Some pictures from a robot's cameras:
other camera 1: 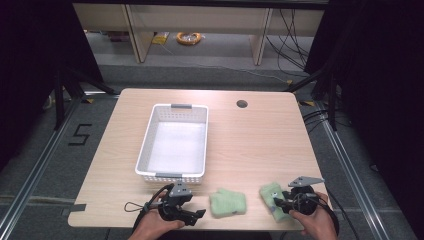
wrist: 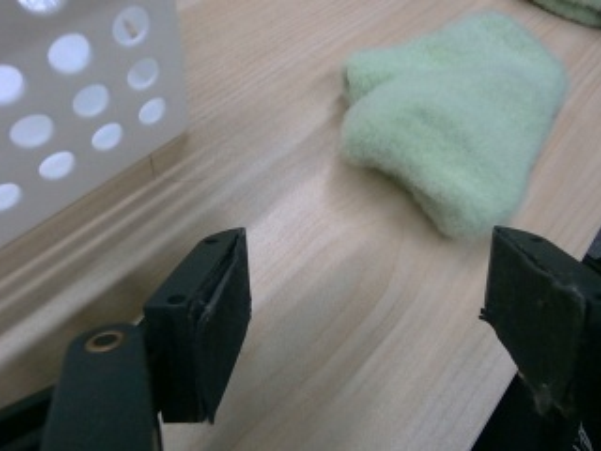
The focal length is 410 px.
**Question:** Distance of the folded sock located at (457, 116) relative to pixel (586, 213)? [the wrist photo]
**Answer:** Straight line: 7.4 centimeters.

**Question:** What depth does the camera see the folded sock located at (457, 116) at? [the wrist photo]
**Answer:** Around 14.1 centimeters.

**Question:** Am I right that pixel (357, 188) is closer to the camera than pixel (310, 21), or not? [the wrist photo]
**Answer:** Yes.

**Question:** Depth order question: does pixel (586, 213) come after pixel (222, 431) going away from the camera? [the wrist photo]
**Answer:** Yes.

